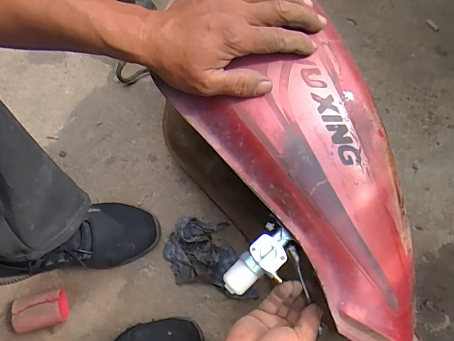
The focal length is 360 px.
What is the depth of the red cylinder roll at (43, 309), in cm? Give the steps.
Edge pixels: (9, 319), (68, 304)
Physical size: about 9.3 cm
Size in pixels = sqrt((68 - 9)^2 + (319 - 304)^2) = 61 px
Distance = focal length * physical size / size in pixels = 360 * 9.3 / 61 = 54.9 cm
